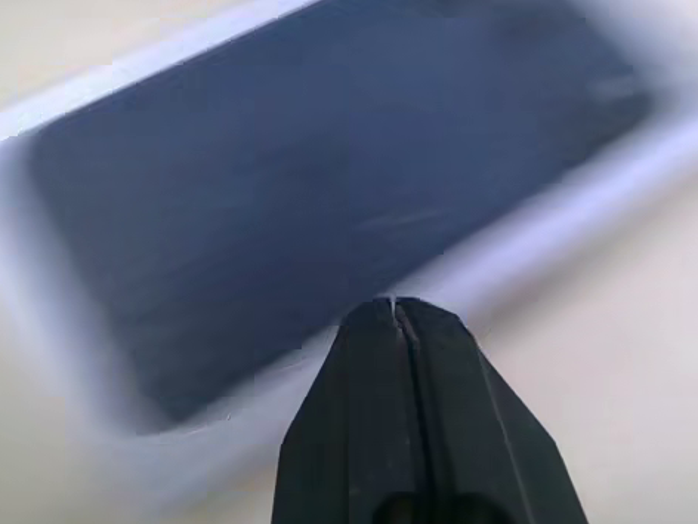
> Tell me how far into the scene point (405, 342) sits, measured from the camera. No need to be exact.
Approximately 3 inches
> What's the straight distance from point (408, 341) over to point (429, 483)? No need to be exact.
Approximately 1 inch
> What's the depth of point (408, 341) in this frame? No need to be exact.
Approximately 3 inches
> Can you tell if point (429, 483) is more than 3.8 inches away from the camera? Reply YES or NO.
NO
